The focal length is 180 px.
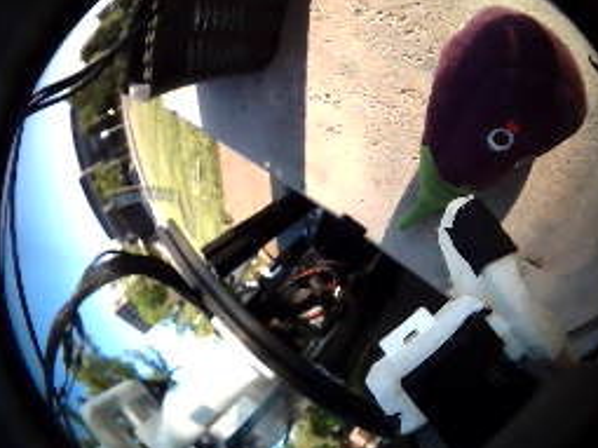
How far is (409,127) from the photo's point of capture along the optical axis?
127 millimetres

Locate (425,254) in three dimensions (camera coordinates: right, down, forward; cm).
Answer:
(15.1, 3.6, 17.9)

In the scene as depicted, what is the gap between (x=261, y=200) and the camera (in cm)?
138.4

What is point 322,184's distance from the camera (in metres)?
0.233

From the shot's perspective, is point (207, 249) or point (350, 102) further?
point (207, 249)

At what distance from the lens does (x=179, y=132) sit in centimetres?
188.6

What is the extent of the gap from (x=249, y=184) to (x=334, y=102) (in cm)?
130.3

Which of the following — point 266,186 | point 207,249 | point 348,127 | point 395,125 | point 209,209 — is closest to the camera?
point 395,125

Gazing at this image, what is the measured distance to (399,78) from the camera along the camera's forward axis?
0.109 meters

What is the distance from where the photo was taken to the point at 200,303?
0.269 meters

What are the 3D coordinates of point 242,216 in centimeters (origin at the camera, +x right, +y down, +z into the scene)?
(-56.7, -7.2, 177.8)

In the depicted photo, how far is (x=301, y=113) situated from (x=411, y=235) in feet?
0.642

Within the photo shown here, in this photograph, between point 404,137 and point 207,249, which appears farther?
point 207,249

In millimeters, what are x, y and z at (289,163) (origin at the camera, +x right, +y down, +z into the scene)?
(-15, -88, 253)

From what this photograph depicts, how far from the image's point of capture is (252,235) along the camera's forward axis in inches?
12.08

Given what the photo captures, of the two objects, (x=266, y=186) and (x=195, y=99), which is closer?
(x=195, y=99)

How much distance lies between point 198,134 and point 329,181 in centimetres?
185.8

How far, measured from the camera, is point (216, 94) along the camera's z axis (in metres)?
0.277

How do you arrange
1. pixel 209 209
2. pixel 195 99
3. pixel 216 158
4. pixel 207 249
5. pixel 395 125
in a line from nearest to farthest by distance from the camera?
pixel 395 125
pixel 207 249
pixel 195 99
pixel 216 158
pixel 209 209

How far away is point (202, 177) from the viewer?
195.3 cm

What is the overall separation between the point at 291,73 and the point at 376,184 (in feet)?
0.532

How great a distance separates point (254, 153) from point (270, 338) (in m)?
0.300

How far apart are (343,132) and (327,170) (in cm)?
5.3
